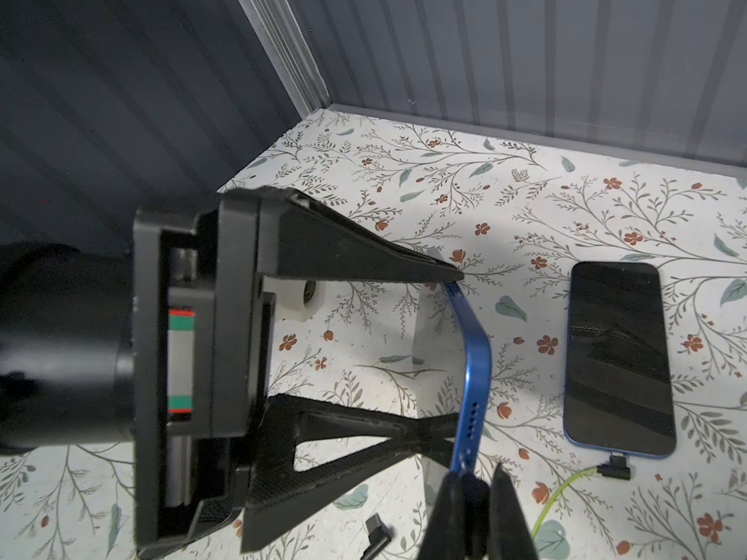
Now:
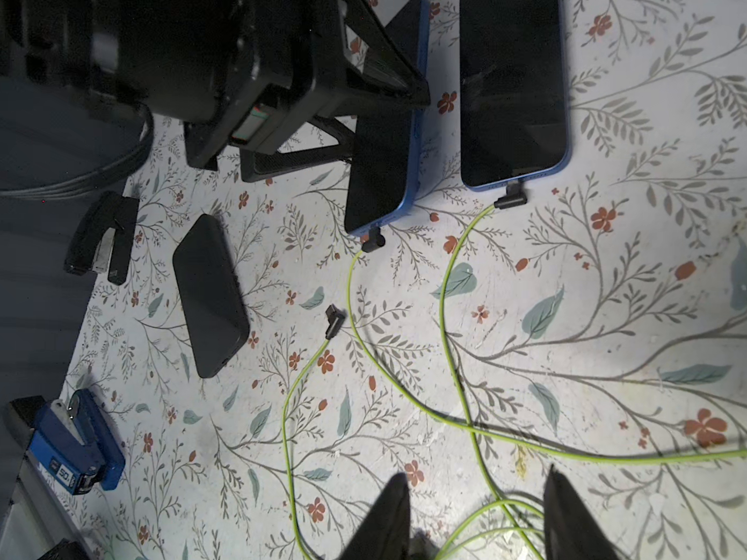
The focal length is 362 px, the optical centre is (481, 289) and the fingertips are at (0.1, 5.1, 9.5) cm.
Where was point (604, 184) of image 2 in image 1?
[708, 490]
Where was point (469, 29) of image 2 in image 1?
[579, 297]
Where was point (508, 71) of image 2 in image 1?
[615, 346]
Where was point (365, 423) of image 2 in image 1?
out of view
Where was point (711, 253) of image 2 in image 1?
out of view
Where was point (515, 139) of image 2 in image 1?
[622, 411]
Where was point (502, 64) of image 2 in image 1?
[609, 338]
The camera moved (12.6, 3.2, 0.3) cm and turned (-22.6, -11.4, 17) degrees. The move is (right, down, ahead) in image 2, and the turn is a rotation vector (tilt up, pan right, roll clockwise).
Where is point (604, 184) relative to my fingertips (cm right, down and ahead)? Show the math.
Same point in image 1: (708, 490)
Lens distortion: small
Without the rotation = (708, 490) rotated by (22.6, 11.4, -17) degrees = (826, 262)
Disparity in x = 826 - 604 = 222 px
Pixels from centre = 826 - 481 = 345 px
Depth = (focal length * move right - pixels from centre * move ahead) / disparity = (362 * 12.6 - 345 * 0.3) / 222 = (4561.2 - 103.5) / 222 = 4457.7 / 222 = 20.1 cm
Right of the camera: about 6.9 cm
Down from the camera: about -5.4 cm
From the fingertips = (right, down, depth) - fingertips = (6.9, -5.4, 20.1) - (0.1, 5.1, 9.5) = (6.8, -10.5, 10.6) cm
Between the fingers? no
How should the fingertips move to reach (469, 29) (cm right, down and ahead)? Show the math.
Same point in image 1: (579, 297)
Lens distortion: small
Without the rotation = (579, 297) rotated by (22.6, 11.4, -17) degrees = (649, 96)
Disparity in x = 649 - 469 = 180 px
Pixels from centre = 649 - 481 = 168 px
Depth = (focal length * move right - pixels from centre * move ahead) / disparity = (362 * 12.6 - 168 * 0.3) / 180 = (4561.2 - 50.4) / 180 = 4510.8 / 180 = 25.1 cm
Right of the camera: about -0.8 cm
Down from the camera: about -16.9 cm
From the fingertips = (right, down, depth) - fingertips = (-0.8, -16.9, 25.1) - (0.1, 5.1, 9.5) = (-0.9, -22.0, 15.6) cm
Between the fingers? no
